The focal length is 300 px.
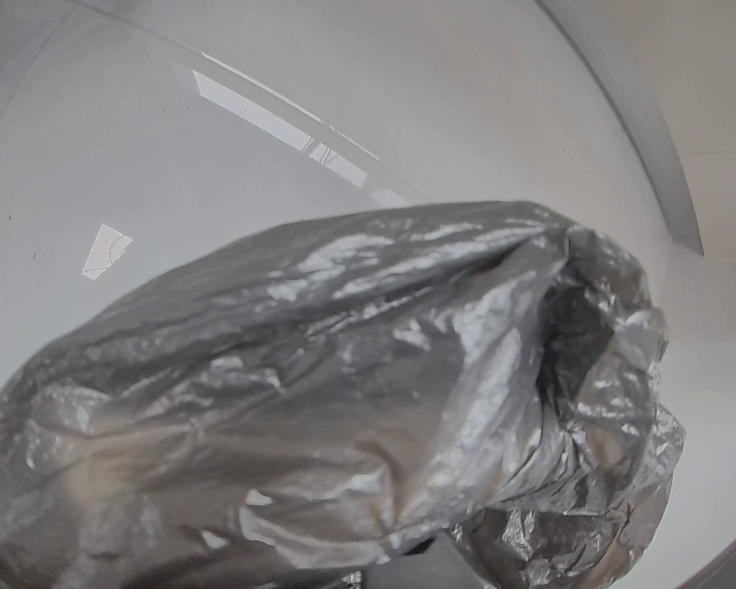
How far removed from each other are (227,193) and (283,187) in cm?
4.7

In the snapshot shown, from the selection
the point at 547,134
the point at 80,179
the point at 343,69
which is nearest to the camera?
the point at 80,179

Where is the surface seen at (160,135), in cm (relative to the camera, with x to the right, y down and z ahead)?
(-16.4, -12.6, 19.1)

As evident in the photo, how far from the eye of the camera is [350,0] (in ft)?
0.76

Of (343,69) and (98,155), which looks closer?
(98,155)

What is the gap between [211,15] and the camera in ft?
0.60

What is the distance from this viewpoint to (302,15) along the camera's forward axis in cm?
21.6

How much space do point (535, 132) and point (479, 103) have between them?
11.0 centimetres

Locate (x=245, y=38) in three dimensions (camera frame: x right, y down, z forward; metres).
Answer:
(-0.106, -0.226, 0.201)

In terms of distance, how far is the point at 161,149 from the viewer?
0.634 ft

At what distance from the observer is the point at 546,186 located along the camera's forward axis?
0.38m

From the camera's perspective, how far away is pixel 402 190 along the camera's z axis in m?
0.29

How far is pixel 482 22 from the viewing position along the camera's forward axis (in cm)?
29.9

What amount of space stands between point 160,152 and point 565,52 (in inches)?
24.46

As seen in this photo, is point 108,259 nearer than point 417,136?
Yes

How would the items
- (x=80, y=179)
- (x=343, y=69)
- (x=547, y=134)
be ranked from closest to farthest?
(x=80, y=179), (x=343, y=69), (x=547, y=134)

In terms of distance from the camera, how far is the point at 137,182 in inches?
7.48

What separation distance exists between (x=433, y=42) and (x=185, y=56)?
0.859 feet

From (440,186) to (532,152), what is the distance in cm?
17.4

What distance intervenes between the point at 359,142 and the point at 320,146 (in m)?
0.04

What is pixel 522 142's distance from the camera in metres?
0.35

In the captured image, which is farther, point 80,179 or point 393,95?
point 393,95

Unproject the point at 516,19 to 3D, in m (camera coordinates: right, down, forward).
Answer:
(0.230, -0.403, 0.325)
